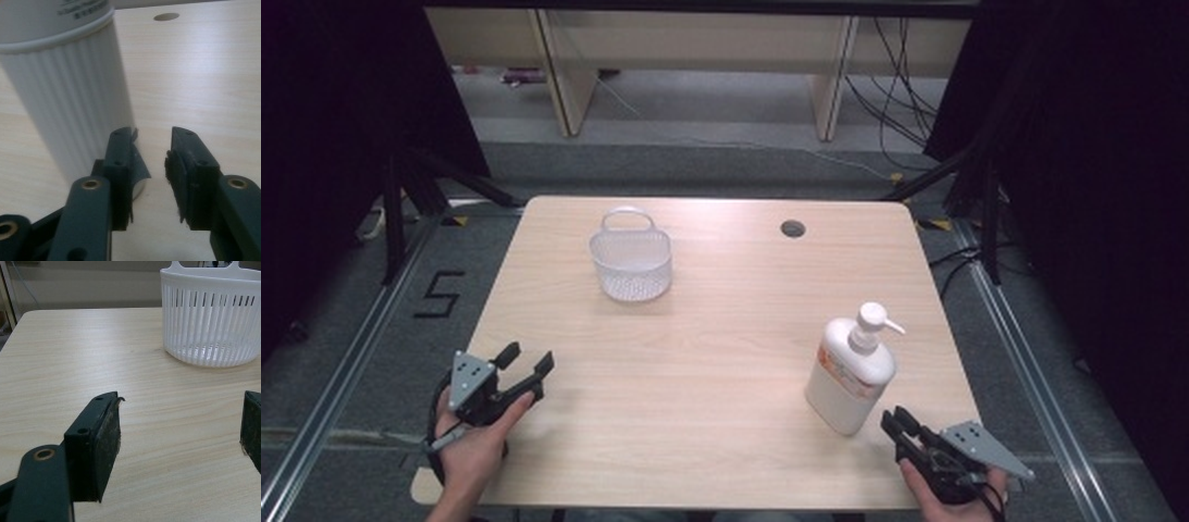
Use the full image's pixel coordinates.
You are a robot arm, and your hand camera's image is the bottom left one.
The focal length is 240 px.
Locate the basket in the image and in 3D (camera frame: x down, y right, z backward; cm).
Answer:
[223, 312], at (-7.9, 9.2, -22.4)

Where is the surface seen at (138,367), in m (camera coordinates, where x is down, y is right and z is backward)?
(-0.028, 0.010, -0.272)

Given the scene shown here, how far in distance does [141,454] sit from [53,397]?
10.3 cm

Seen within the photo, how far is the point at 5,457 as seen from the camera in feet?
0.549

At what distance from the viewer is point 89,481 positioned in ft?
0.240

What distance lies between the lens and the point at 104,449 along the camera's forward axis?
0.266ft

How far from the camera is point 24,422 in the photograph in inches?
7.69

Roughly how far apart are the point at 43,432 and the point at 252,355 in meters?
0.239

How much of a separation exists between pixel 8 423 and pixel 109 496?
0.104m

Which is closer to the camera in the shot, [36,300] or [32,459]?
[32,459]

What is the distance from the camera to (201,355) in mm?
258

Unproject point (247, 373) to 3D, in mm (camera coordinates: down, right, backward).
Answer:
(-21, 137, -261)

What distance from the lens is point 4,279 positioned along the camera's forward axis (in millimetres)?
1375

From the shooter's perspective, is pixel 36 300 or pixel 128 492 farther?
pixel 36 300

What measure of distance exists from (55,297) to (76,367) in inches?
54.64

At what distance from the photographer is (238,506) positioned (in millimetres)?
130

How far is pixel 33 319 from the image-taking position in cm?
40.6
